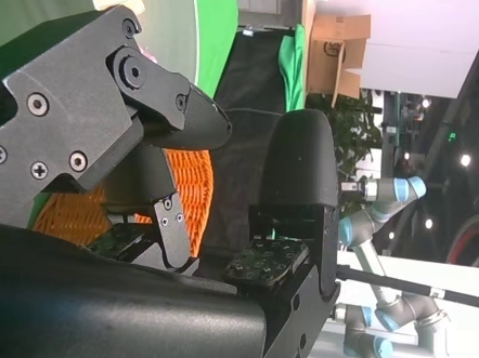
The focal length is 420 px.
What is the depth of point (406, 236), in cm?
647.8
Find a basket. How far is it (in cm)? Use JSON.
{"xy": [75, 219], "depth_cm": 31.7}
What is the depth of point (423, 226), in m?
6.392
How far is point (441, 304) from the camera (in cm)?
212.0
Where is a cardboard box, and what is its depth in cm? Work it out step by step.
Pixel: (339, 37)
Edge pixels: (334, 105), (341, 17)
Size in the image = √((341 - 334)² + (105 - 17)²) = 88 px
True size ≈ 54.2 cm
Depth = focal length × true size / size in the image = 420 × 54.2 / 88 = 258.7 cm
